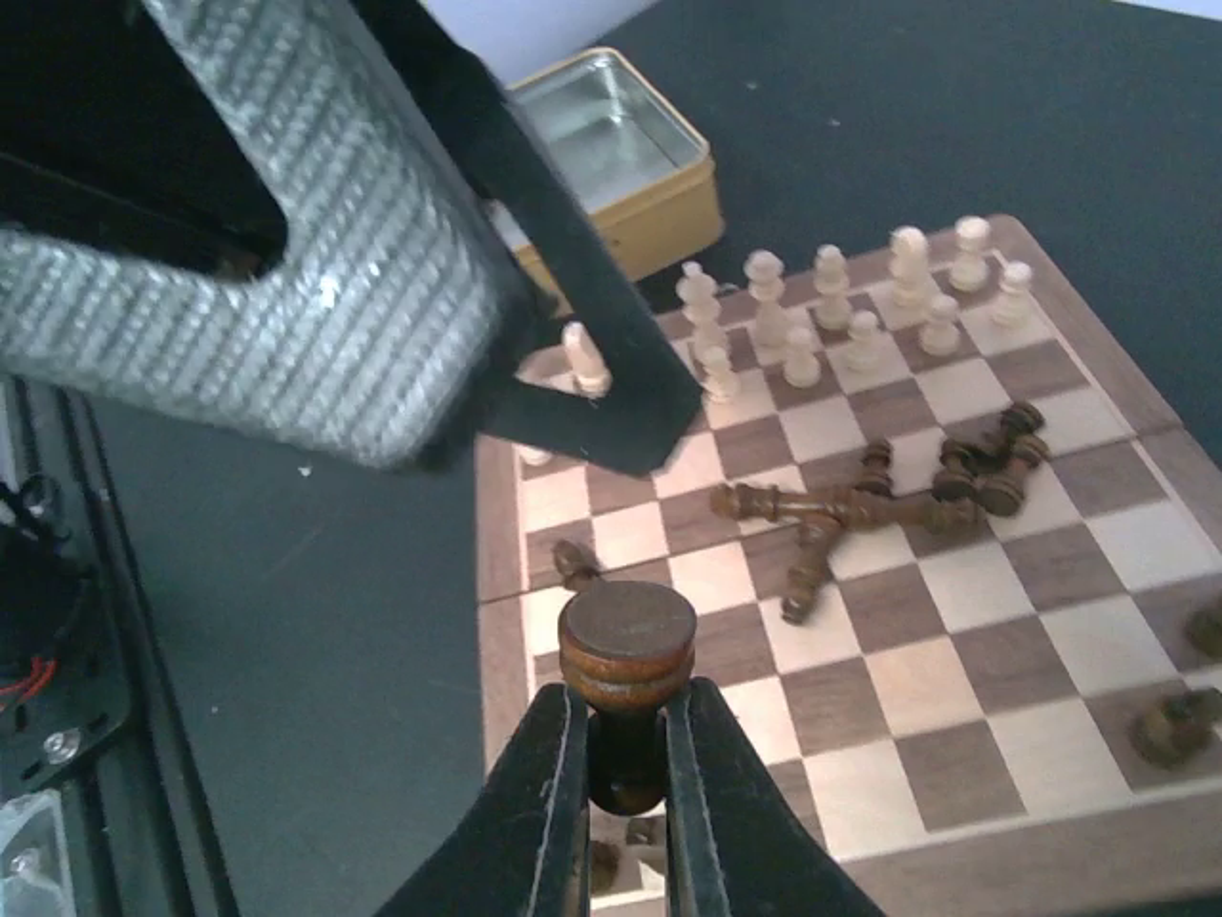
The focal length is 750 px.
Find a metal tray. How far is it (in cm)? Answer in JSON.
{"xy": [613, 134], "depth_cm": 55.7}
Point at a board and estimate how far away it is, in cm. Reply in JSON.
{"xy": [940, 721], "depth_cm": 24.7}
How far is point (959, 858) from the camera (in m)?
0.224
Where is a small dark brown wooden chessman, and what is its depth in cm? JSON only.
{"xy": [1003, 491], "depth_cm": 27.0}
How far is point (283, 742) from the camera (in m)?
0.338
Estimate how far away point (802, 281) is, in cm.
38.2
